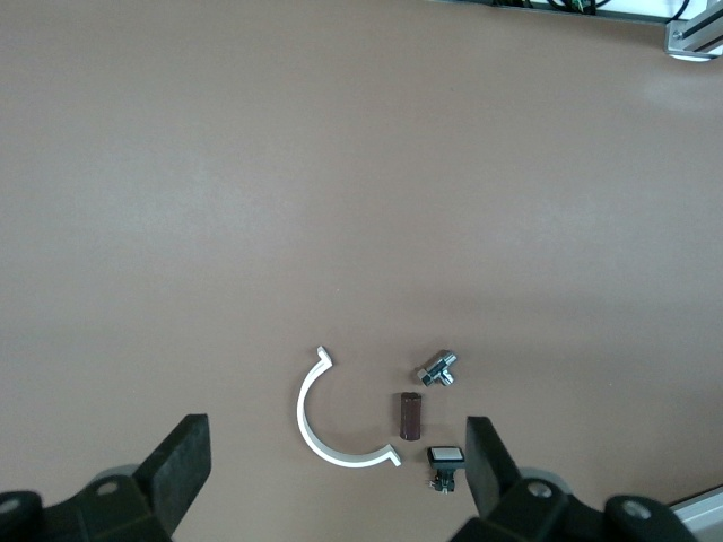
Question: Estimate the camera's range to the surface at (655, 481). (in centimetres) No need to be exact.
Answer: 66 centimetres

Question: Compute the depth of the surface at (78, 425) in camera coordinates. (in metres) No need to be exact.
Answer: 0.60 metres

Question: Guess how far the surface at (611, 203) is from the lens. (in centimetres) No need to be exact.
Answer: 63 centimetres

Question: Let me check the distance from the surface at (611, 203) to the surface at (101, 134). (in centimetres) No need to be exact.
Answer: 71 centimetres

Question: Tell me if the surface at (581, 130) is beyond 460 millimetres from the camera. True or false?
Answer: true

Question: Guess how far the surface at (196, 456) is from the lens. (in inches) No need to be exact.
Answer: 6 inches

